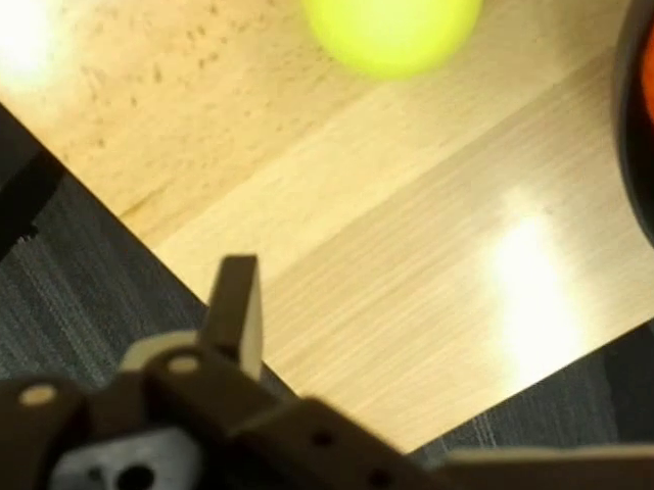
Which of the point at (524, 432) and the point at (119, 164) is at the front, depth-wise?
point at (119, 164)
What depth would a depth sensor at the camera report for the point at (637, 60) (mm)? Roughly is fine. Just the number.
224
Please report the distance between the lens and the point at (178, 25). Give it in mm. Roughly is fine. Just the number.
283
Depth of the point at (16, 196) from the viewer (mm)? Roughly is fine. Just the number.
932
